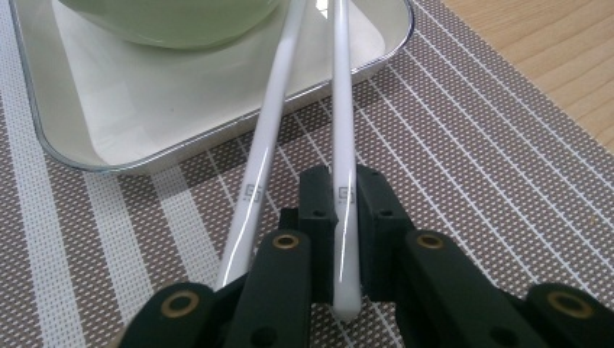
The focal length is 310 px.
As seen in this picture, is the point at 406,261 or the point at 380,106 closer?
the point at 406,261

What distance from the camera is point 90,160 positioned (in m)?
0.111

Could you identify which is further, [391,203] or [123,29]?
[123,29]

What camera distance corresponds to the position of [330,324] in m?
0.098

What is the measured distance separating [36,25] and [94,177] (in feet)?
0.270

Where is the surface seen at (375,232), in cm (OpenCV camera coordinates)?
(1.6, 1.4, 7.2)

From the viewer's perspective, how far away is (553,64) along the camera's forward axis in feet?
0.482

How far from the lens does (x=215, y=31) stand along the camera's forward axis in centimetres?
12.4

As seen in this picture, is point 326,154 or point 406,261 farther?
point 326,154

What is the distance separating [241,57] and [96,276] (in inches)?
4.08

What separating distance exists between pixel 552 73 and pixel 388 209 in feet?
0.425

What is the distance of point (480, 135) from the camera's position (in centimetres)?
12.9

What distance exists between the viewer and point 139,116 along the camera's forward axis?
0.128 metres

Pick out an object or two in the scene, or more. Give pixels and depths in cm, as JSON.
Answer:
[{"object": "tray", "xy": [144, 137], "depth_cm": 12.4}, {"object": "striped mat", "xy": [462, 145], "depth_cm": 12.7}]

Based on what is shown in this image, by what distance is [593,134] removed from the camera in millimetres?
130

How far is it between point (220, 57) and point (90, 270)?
9.9cm

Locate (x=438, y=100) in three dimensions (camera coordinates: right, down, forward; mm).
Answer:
(58, -32, 137)

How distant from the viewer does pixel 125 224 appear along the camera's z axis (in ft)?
0.366
